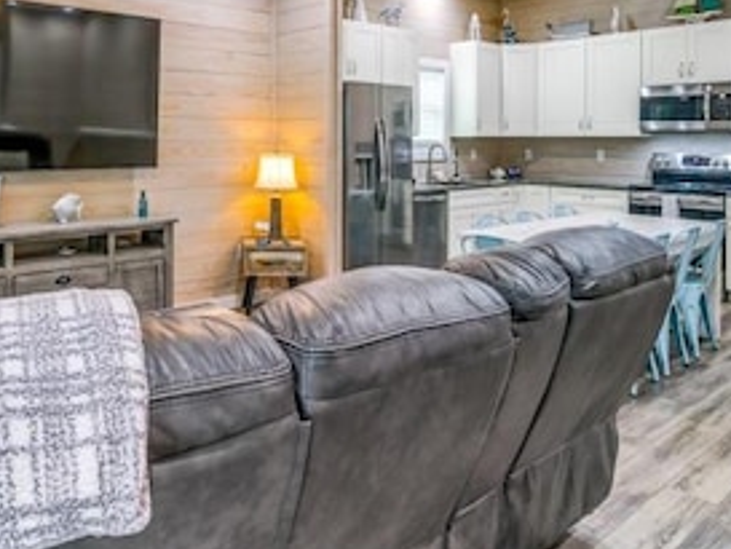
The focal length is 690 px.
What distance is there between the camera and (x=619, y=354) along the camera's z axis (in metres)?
2.14

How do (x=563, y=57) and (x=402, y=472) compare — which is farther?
(x=563, y=57)

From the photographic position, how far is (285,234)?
5.12 meters

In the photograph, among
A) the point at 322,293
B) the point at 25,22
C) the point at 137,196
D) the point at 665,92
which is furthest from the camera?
the point at 665,92

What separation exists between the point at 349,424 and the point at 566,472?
128 centimetres

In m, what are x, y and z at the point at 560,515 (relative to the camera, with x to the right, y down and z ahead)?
(0.52, 0.66, 2.32)

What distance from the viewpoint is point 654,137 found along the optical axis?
6781mm

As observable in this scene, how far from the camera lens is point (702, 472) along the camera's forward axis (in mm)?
3156

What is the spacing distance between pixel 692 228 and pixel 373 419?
3.39m

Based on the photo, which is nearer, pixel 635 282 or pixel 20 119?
pixel 635 282

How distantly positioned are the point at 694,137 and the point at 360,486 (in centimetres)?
615

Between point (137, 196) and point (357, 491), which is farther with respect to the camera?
point (137, 196)

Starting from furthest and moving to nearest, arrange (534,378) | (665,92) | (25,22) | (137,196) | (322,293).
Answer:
1. (665,92)
2. (137,196)
3. (25,22)
4. (534,378)
5. (322,293)

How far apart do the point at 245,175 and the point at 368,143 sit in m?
0.94

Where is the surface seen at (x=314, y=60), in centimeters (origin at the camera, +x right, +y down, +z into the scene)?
(-38, -156, 480)

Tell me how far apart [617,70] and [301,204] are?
3.30m

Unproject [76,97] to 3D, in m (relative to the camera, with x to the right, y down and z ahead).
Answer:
(-1.77, -1.07, 3.82)

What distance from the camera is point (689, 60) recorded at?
6.15 meters

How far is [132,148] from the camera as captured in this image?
4179 millimetres

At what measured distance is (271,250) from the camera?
4.92m

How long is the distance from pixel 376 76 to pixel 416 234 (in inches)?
50.4

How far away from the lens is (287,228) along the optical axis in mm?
5133

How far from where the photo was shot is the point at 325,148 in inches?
191
